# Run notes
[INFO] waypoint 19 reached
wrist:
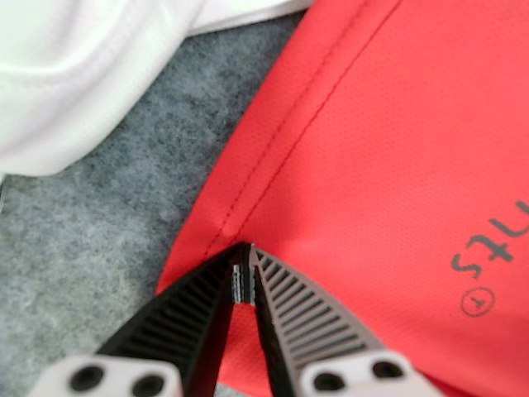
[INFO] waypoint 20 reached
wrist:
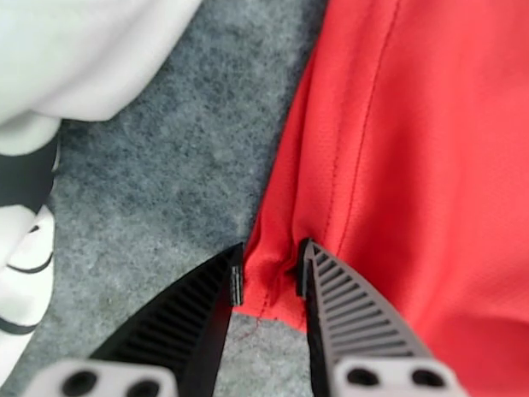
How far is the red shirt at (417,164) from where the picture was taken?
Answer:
About 0.127 m
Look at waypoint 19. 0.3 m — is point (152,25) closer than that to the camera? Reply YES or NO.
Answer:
YES
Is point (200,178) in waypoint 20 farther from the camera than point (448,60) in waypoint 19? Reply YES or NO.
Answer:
YES
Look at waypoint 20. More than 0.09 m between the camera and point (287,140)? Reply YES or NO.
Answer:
YES
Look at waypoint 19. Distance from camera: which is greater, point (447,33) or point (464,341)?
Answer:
Point (464,341)
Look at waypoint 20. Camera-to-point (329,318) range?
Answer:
About 0.091 m
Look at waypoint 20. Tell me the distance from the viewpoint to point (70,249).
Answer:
About 0.158 m
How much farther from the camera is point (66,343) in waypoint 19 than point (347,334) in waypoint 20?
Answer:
0.083 m
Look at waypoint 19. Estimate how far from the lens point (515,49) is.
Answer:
About 0.121 m
